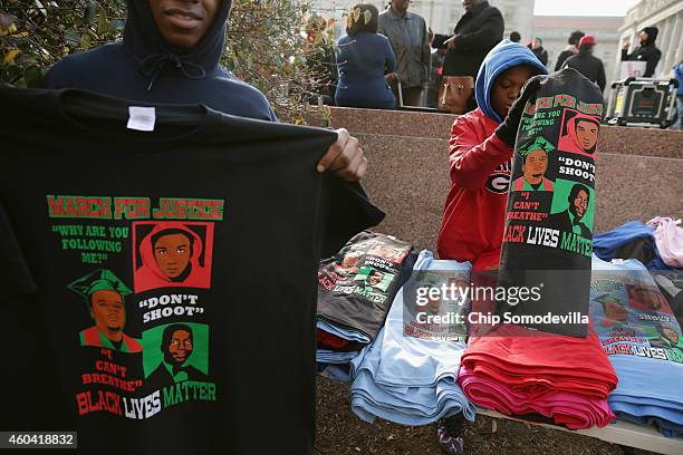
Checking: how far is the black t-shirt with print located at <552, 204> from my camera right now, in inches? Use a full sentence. The black t-shirt with print located at <552, 204> appears at a camera distance of 46.7 in.
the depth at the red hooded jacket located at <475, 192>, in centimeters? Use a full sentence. The red hooded jacket located at <475, 192> has a depth from the camera of 157.7 cm.
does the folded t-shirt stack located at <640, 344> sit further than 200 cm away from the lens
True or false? false
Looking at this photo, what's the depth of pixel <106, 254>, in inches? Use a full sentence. From where the picture was taken, pixel <106, 254> is about 36.7 in away.
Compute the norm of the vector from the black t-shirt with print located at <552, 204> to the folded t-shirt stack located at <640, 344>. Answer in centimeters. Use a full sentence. Measured in 3D, the distance from the black t-shirt with print located at <552, 204> to the folded t-shirt stack located at <640, 344> is 39.5 cm.
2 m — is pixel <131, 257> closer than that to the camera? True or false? true
